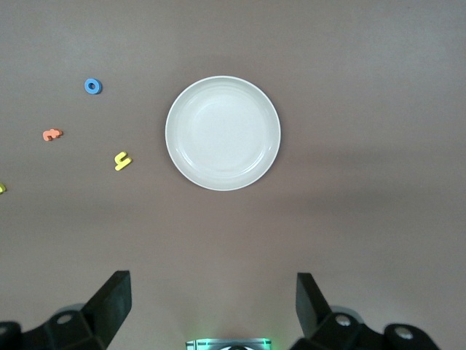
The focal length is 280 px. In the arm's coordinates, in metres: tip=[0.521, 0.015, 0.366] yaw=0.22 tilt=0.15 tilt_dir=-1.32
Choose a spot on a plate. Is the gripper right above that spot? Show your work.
Plate: pixel (222, 127)
Going straight down, the gripper lands at: (225, 156)
Gap right in the picture ≈ -0.004 m
Gap up in the picture ≈ 0.053 m
Picture right, in the arm's axes = (cos(yaw), sin(yaw)) = (cos(0.22), sin(0.22)) = (0.976, 0.218)
Picture up, in the arm's axes = (-sin(yaw), cos(yaw)) = (-0.218, 0.976)
Move = gap right * picture right + gap up * picture up = -0.004 * (0.976, 0.218) + 0.053 * (-0.218, 0.976) = (-0.015, 0.051) m
Target = tip + move = (0.521, 0.015) + (-0.015, 0.051) = (0.506, 0.066) m
Distance to move = sqrt((-0.015)^2 + 0.051^2) = 0.053 m
Lined up (within 0.02 m)? 0.053 >= 0.02, so no
